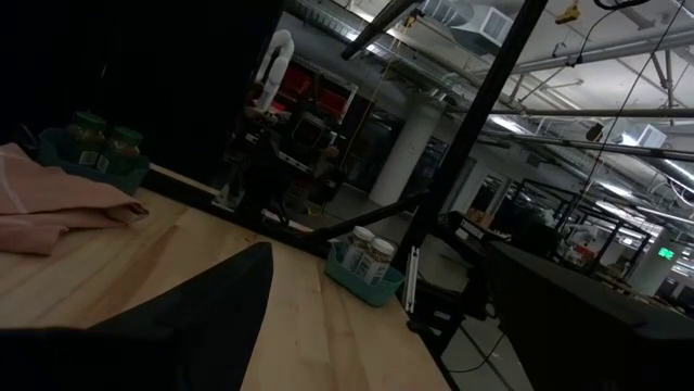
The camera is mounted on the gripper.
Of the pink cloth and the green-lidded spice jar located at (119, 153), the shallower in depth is the pink cloth.
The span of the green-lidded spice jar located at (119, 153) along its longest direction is 83 millimeters.
